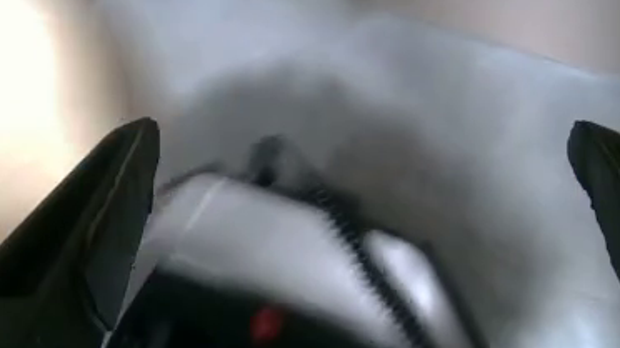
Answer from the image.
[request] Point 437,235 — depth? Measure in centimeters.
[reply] I'd say 75.7 cm.
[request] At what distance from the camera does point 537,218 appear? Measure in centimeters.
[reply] 72.9 cm from the camera.
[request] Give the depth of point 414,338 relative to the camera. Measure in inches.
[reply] It's about 20.4 in away.
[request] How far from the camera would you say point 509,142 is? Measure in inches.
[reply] Somewhere near 28.8 in.
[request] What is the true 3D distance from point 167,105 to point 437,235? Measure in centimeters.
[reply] Best guess: 44.7 cm.
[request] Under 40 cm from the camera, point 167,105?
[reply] No.
